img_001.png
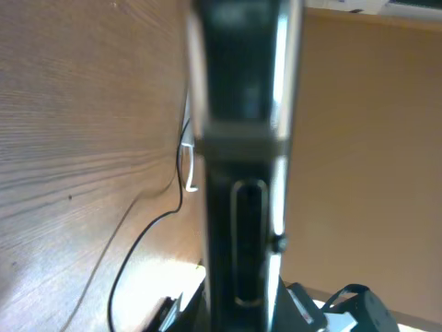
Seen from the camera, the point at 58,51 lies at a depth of 9 in.
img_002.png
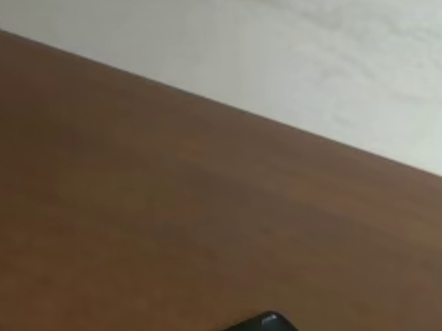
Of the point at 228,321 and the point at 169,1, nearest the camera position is the point at 228,321.
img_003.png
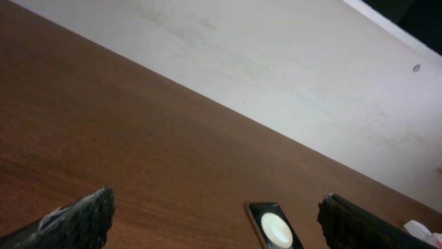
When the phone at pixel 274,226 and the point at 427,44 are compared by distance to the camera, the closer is the phone at pixel 274,226.
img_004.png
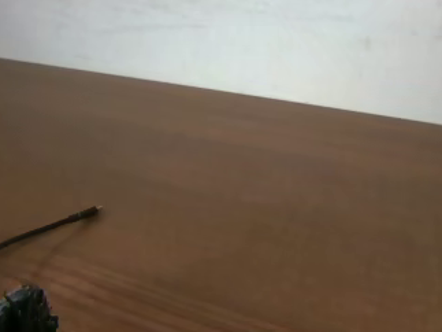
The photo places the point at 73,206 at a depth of 17 in.
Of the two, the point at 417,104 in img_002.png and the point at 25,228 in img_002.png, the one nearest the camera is the point at 25,228 in img_002.png.
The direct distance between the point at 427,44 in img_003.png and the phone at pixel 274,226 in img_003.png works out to 26 in.
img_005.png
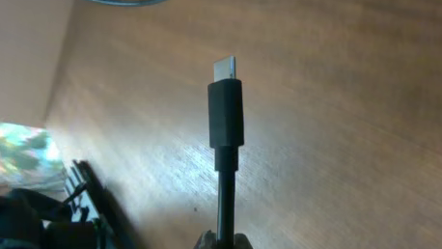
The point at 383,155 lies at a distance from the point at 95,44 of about 23 in.
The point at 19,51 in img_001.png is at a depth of 8 in.
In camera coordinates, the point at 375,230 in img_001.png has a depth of 33 in.
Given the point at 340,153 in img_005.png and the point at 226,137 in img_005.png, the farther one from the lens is the point at 340,153 in img_005.png.
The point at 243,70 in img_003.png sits 23 in from the camera.
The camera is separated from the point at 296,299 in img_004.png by 13 in.
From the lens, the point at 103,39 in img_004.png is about 28 in away.
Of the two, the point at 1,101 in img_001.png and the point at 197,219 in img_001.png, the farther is the point at 197,219 in img_001.png.
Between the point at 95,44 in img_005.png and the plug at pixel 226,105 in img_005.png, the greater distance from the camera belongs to the point at 95,44 in img_005.png.
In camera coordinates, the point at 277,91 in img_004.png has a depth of 25 in.
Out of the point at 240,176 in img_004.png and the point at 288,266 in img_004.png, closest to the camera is the point at 288,266 in img_004.png.
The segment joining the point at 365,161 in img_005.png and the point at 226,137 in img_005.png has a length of 6 in.
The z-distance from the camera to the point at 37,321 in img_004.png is 4 in.
